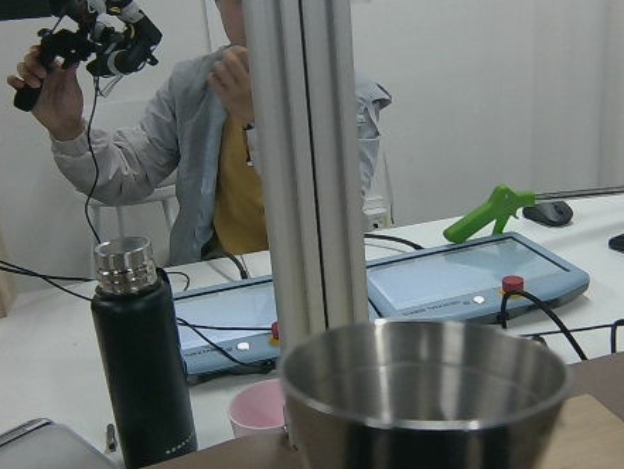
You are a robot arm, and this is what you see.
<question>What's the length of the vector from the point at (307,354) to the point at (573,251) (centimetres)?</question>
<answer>90.6</answer>
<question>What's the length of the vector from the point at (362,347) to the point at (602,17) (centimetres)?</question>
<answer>236.2</answer>
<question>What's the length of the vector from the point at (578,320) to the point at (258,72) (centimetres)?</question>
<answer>61.3</answer>
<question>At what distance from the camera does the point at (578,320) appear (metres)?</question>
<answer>0.836</answer>
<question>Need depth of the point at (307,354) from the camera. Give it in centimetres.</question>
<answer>25.1</answer>
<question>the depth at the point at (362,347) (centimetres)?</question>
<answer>26.6</answer>
